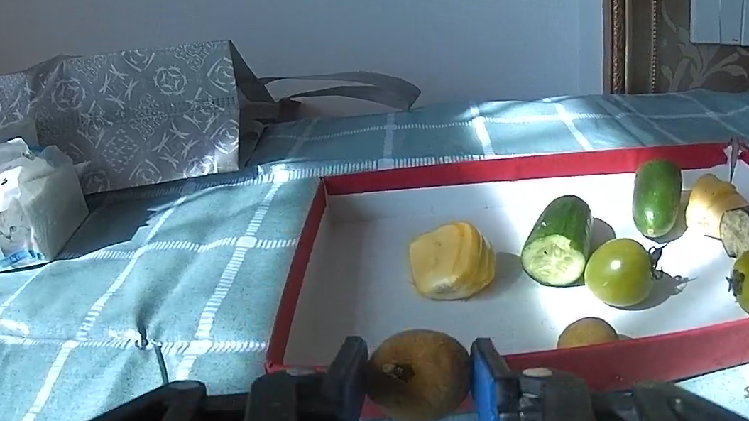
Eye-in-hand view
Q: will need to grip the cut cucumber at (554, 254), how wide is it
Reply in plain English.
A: About 3.1 centimetres across.
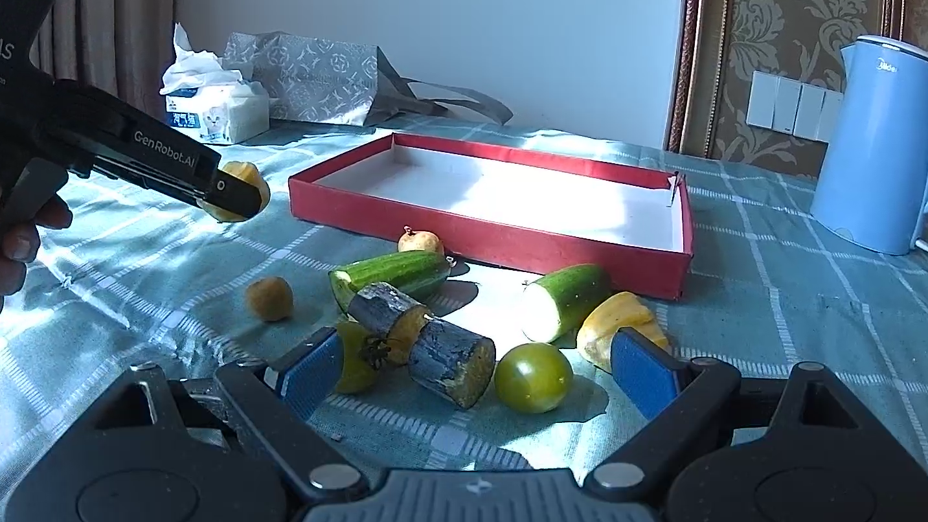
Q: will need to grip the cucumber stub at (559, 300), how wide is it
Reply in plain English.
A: About 3.4 centimetres across.
